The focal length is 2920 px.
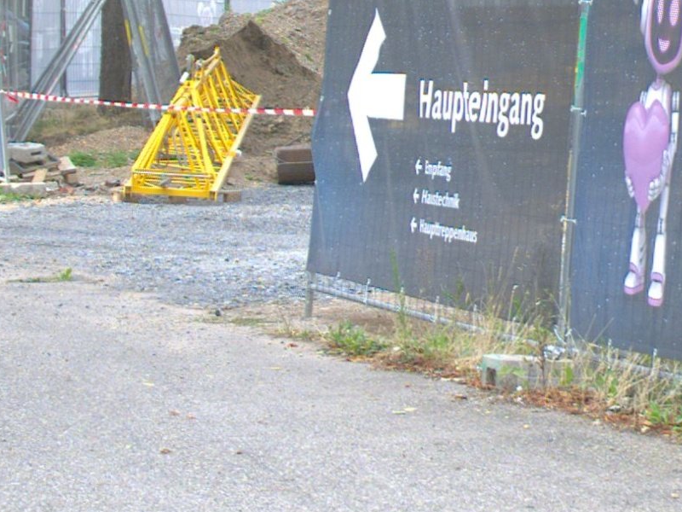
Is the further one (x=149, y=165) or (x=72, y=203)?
(x=149, y=165)

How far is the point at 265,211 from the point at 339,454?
13.2m

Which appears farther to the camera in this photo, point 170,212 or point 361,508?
point 170,212

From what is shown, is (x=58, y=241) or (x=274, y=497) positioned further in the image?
(x=58, y=241)

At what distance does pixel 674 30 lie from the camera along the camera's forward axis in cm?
1052

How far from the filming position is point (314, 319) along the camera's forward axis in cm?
1515

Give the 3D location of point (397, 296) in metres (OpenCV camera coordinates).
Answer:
(0.26, 0.19, 13.69)

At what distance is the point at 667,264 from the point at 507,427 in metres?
0.84

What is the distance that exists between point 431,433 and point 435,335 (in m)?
3.50

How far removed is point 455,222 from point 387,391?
1.27 metres

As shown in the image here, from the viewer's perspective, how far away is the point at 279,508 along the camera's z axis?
8904 millimetres

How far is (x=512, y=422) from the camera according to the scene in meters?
10.8

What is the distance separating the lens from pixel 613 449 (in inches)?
396

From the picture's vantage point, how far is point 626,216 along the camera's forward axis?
10.9 metres

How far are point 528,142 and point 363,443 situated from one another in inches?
86.3

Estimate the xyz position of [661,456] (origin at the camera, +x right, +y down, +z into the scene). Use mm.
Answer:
(1079, 674, 9842)

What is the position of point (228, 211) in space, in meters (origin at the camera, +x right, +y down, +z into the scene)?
(-0.89, -0.35, 23.07)

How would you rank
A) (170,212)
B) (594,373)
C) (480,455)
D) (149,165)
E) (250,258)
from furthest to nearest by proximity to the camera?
(149,165) > (170,212) > (250,258) > (594,373) > (480,455)

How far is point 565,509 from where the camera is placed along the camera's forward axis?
880 cm

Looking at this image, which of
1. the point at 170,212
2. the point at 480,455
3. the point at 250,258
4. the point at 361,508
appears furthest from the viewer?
the point at 170,212

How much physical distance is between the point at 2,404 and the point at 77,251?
27.9ft

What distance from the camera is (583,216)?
11421 millimetres

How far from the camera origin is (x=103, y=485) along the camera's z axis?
9440 millimetres
